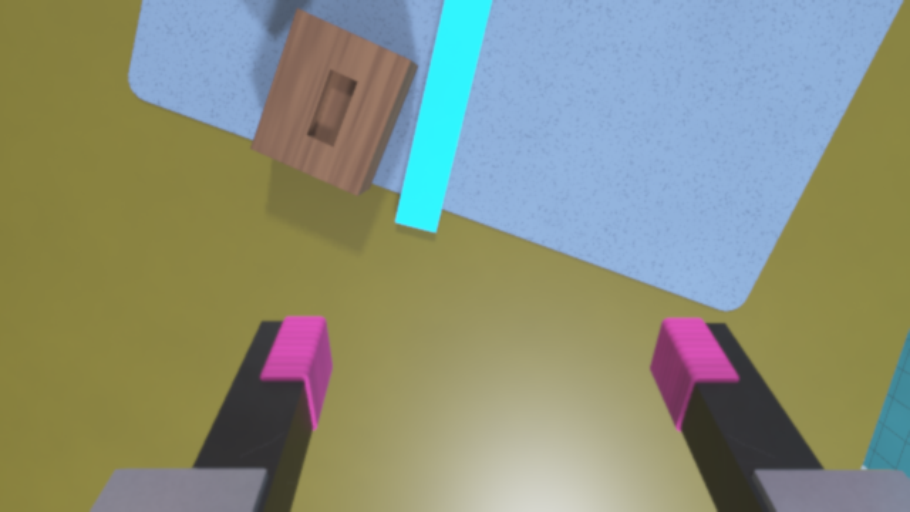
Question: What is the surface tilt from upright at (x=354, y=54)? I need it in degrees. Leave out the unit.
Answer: 90

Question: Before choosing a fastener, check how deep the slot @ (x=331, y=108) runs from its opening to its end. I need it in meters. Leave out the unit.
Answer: 0.008

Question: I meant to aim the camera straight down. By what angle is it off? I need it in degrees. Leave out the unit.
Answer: 14

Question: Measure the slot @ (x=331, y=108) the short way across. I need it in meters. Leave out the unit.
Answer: 0.017

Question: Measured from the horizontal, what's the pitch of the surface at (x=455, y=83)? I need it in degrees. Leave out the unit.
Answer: 0

